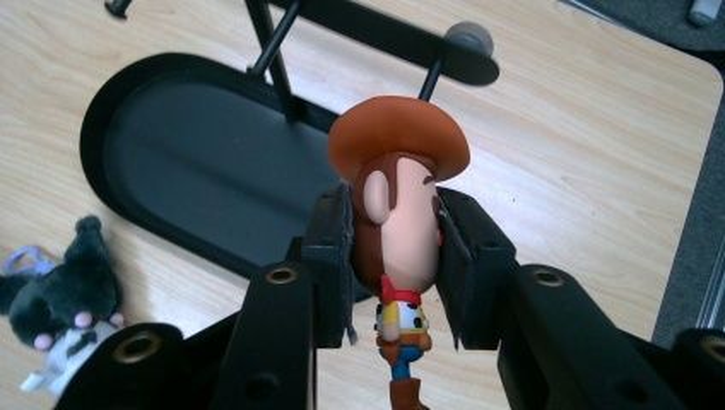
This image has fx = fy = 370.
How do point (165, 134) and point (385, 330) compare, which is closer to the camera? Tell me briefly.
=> Point (385, 330) is closest.
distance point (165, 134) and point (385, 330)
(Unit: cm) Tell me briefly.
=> I'd say 32cm.
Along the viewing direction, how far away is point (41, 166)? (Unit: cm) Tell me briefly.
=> 33cm or so.
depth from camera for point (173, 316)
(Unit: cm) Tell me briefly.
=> About 31cm from the camera.
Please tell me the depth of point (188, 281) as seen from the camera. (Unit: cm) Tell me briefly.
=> I'd say 32cm.
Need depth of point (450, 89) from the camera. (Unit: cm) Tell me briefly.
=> Estimated at 36cm.
